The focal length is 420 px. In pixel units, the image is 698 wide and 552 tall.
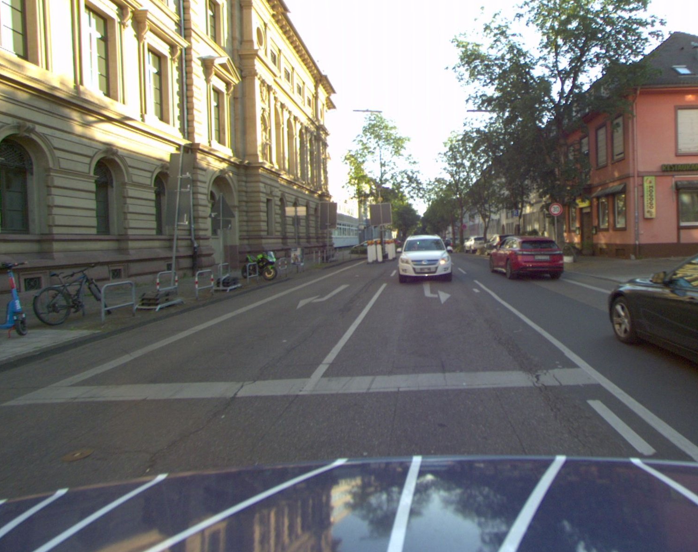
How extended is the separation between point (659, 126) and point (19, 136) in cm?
2413

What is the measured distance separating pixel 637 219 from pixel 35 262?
22.9 m

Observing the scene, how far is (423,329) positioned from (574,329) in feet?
8.77

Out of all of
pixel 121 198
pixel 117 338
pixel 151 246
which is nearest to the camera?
pixel 117 338

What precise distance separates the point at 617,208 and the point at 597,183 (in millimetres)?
2610

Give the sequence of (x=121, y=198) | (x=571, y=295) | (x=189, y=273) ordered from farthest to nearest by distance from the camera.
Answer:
(x=189, y=273) → (x=121, y=198) → (x=571, y=295)

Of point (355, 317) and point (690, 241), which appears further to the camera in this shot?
point (690, 241)

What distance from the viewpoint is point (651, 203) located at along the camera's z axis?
59.4 feet

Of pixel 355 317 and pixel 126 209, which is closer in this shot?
pixel 355 317

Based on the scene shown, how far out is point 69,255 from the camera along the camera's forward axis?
13.6 metres

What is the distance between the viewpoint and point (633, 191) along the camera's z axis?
18354mm

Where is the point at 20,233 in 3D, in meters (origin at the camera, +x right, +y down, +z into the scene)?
(-8.56, -1.22, 12.95)

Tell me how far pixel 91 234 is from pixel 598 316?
569 inches

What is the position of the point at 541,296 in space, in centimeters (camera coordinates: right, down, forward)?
(531, 56, 1097)

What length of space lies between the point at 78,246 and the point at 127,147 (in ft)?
13.2

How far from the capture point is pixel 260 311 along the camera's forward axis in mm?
11048

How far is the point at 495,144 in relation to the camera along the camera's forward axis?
25.6 metres

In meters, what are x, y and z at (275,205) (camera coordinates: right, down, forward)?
(-4.13, -4.32, 26.54)

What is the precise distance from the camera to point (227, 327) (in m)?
9.23

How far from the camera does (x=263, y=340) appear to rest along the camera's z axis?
786cm

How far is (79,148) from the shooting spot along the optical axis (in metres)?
13.9

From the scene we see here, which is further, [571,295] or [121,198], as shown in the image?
[121,198]

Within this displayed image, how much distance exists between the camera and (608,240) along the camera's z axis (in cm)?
2118
